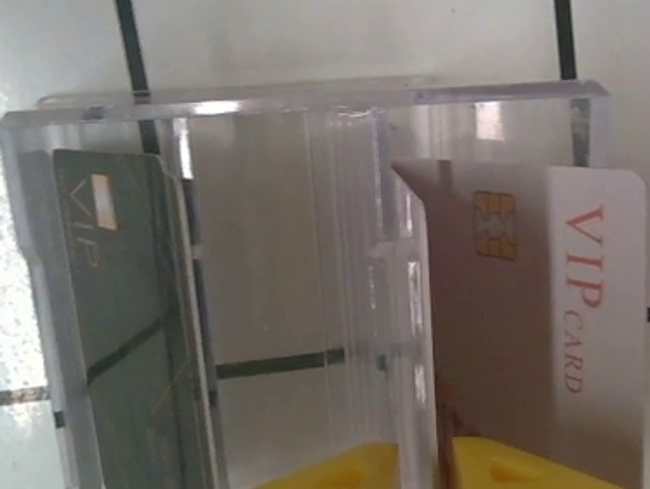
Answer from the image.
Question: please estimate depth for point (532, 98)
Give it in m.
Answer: 0.155

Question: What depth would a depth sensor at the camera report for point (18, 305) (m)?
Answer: 0.181

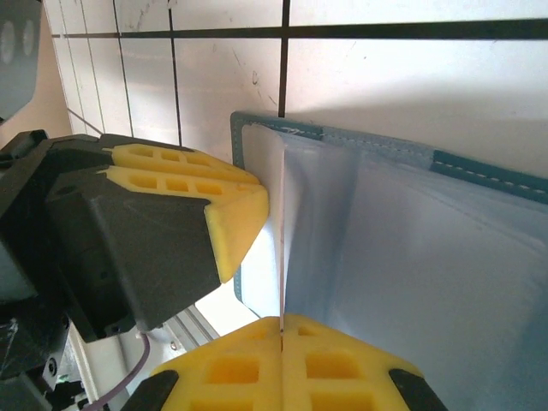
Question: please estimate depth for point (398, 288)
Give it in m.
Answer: 0.106

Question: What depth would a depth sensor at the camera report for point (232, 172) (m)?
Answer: 0.146

